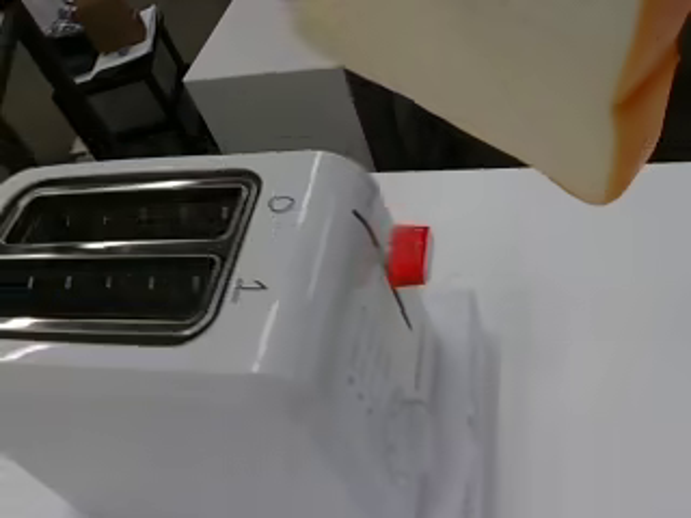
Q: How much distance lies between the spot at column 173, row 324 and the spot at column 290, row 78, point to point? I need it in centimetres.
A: 109.0 cm or so.
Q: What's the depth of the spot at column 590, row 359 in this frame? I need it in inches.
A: Looks like 18.9 in.
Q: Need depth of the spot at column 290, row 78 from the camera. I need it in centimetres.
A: Looks like 130.8 cm.
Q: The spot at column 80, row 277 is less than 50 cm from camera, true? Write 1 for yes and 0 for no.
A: 1
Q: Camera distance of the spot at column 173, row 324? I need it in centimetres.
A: The depth is 29.0 cm.
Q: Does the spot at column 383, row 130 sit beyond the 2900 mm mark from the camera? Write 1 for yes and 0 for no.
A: 0
